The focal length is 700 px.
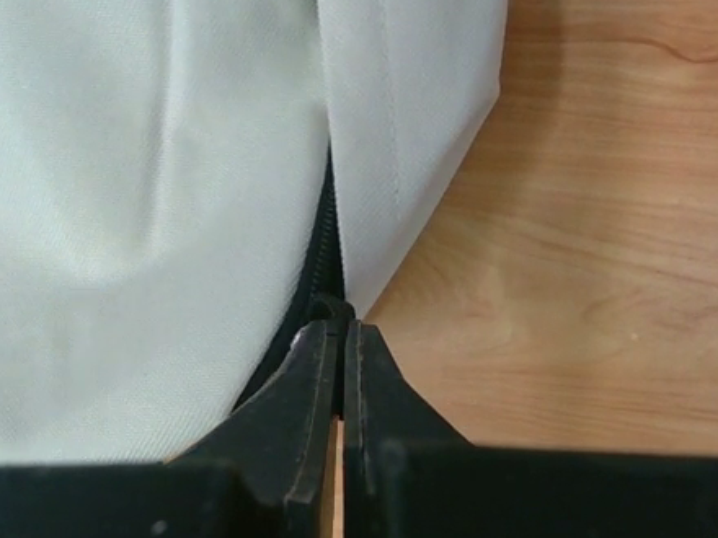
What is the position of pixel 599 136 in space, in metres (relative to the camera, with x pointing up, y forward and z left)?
(0.037, 0.195, -0.067)

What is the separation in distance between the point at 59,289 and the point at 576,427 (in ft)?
0.526

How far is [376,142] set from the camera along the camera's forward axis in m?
0.161

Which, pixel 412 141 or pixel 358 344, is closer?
pixel 358 344

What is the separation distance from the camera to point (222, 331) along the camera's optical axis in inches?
7.72

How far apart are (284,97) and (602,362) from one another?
4.65 inches

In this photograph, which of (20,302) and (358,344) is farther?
(20,302)

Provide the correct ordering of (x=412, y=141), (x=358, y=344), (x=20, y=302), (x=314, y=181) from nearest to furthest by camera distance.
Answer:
(x=358, y=344) → (x=412, y=141) → (x=314, y=181) → (x=20, y=302)

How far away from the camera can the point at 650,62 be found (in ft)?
0.618

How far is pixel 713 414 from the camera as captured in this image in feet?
0.640

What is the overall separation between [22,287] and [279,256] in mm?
85

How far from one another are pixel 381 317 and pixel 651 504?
19.2 cm

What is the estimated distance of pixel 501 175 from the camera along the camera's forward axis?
0.206 m

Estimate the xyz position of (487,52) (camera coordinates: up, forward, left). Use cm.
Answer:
(5.2, 16.8, -3.1)

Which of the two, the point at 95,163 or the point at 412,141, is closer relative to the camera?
the point at 412,141

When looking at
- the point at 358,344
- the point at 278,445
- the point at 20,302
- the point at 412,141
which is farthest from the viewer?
the point at 20,302

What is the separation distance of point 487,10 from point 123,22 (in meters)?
0.102

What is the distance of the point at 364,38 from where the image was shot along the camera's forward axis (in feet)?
0.533

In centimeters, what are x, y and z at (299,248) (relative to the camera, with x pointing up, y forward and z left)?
(0.6, 18.9, 1.6)

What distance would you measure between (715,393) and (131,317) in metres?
0.167

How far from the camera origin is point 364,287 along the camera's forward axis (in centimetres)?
16.4

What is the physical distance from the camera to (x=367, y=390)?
104mm

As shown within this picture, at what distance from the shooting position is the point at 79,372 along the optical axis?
0.698 feet
